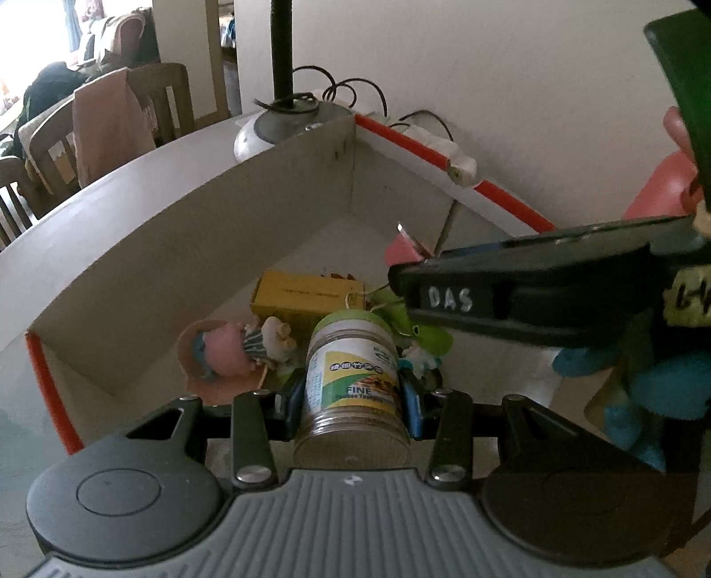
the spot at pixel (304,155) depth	22 centimetres.
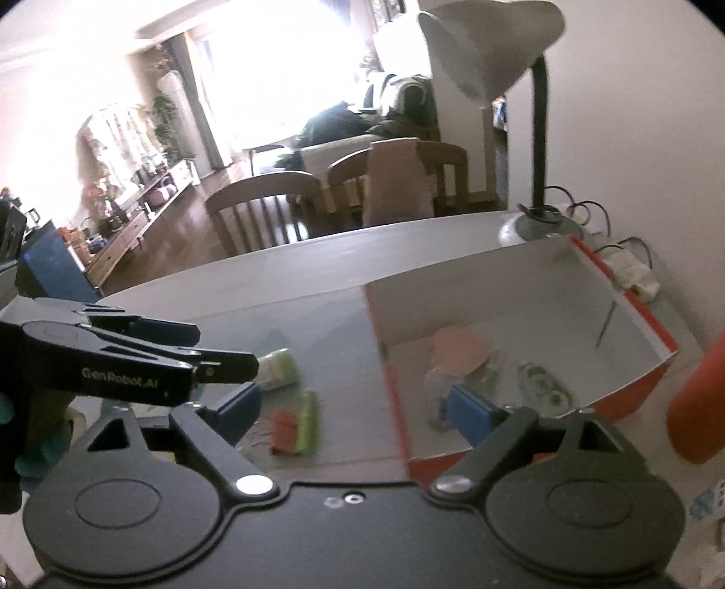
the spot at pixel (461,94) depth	157 centimetres.
